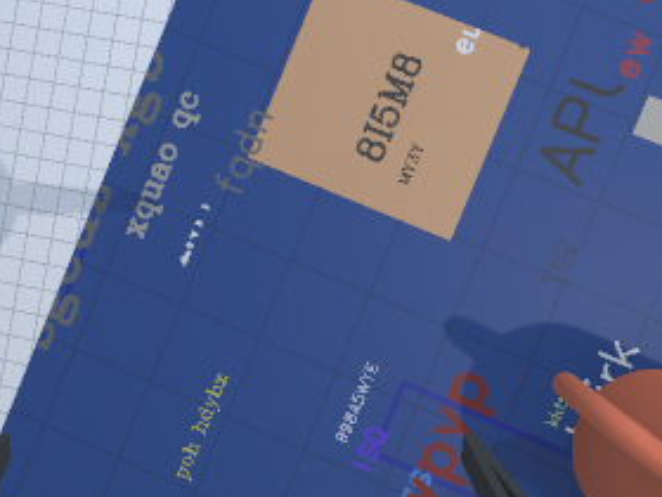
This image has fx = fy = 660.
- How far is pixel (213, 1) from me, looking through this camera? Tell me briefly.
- Seen from the camera, pixel (213, 1) lies at a depth of 0.288 m.
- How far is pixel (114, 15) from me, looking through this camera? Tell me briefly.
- Seen from the camera, pixel (114, 15) lies at a depth of 0.287 m.
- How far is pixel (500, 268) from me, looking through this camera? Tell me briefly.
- Seen from the camera, pixel (500, 268) lies at a depth of 0.307 m.
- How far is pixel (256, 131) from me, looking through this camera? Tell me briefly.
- Seen from the camera, pixel (256, 131) lies at a depth of 0.295 m.
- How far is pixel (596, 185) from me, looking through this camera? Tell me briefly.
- Seen from the camera, pixel (596, 185) lies at a depth of 0.305 m.
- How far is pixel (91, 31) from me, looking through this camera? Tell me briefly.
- Seen from the camera, pixel (91, 31) lies at a depth of 0.287 m.
